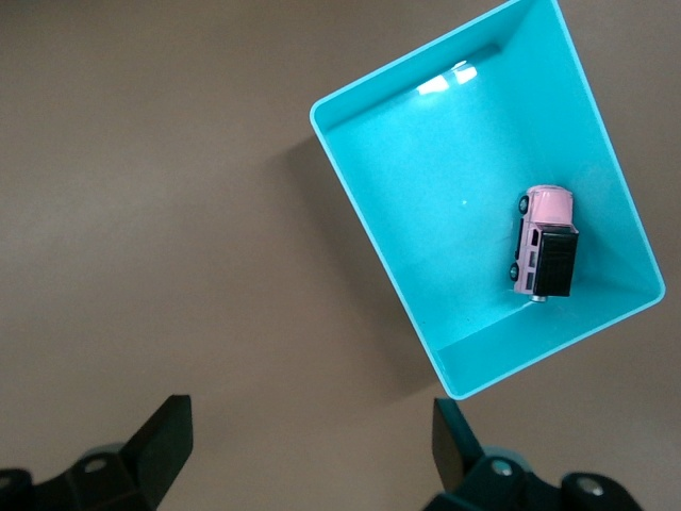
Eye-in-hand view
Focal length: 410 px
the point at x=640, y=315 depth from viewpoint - 0.466 metres.
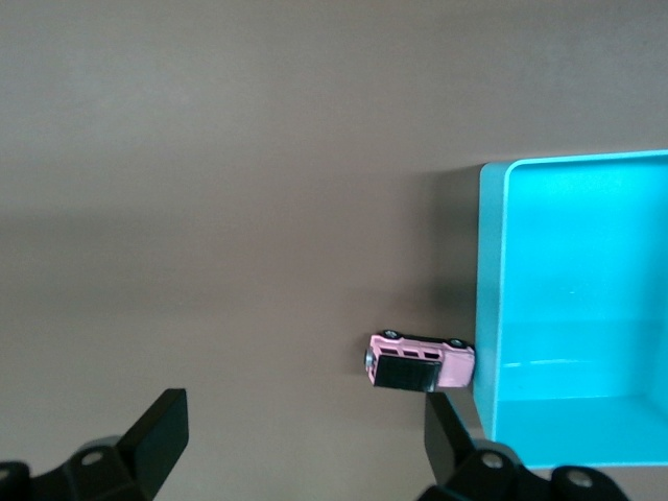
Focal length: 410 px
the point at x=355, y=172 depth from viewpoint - 0.376 metres.
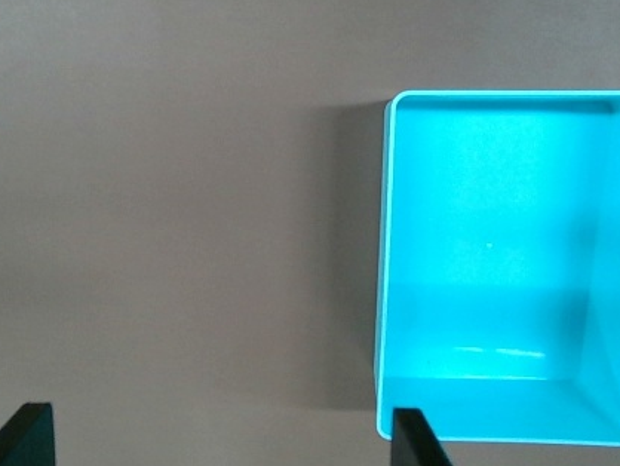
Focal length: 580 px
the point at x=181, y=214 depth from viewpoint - 0.555 metres.
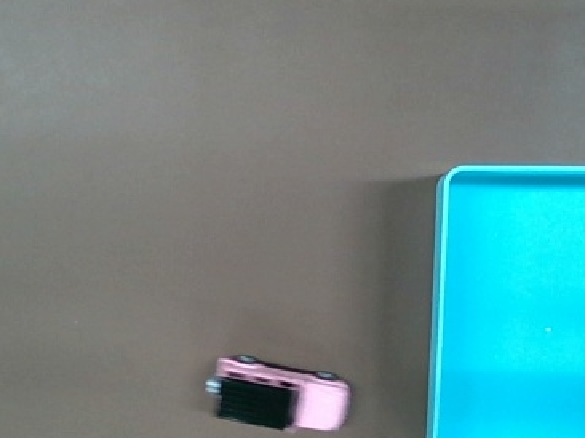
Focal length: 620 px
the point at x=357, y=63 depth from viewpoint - 0.533 metres.
